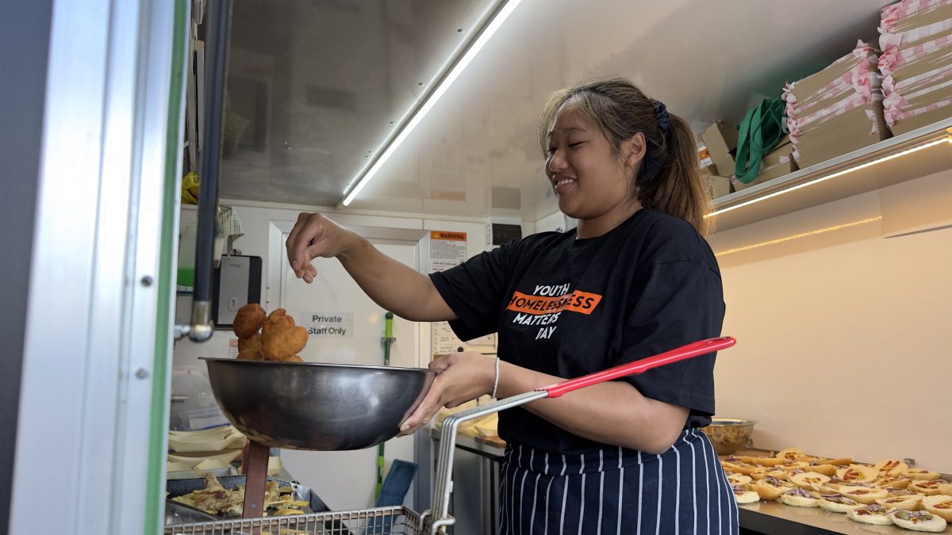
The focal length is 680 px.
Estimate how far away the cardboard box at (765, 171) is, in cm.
239.8
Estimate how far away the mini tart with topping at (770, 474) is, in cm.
217.6
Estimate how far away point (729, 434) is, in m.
2.625
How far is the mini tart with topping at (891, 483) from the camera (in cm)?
199.9
